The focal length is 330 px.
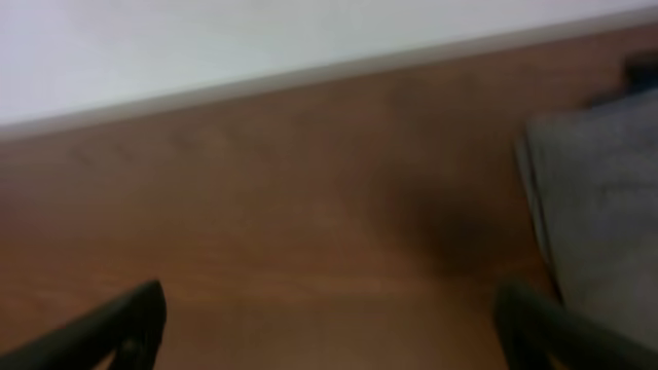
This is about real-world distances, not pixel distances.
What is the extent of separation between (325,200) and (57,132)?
561 millimetres

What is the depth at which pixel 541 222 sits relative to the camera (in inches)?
11.79

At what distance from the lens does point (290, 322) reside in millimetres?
328

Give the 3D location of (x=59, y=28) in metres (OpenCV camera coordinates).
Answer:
(-0.368, -0.214, 0.455)

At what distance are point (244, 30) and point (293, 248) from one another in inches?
11.76

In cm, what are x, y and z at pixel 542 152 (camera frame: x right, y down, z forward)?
(20.2, -2.9, 31.0)

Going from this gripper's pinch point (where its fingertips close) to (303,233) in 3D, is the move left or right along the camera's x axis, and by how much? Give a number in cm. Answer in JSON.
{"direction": "left", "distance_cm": 2.5}

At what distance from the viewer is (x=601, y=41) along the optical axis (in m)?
0.41

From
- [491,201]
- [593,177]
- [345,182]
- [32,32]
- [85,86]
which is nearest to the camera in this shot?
[593,177]

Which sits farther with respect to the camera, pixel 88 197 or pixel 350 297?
pixel 88 197

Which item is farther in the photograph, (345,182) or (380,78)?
(380,78)

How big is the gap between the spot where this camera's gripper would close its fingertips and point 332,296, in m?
0.25

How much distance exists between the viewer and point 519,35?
44.4 centimetres

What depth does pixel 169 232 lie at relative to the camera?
0.42 m

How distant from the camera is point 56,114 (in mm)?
603

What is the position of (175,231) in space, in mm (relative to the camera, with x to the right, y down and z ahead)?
(-192, 61, 423)

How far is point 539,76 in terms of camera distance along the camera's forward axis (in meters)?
0.40

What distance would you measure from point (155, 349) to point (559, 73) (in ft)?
1.59

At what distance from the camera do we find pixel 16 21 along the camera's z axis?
44.8cm

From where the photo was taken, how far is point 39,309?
16.32 inches

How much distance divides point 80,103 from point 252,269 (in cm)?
46.9

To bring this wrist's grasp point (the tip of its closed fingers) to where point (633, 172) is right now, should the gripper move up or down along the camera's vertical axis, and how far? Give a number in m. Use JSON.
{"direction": "up", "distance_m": 0.044}

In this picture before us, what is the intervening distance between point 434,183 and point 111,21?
0.47 m

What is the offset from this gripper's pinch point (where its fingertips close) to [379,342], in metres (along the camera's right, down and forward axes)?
(0.049, 0.109, 0.205)

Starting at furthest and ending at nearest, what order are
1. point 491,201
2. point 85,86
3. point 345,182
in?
point 85,86 → point 345,182 → point 491,201

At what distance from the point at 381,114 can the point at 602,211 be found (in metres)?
0.25
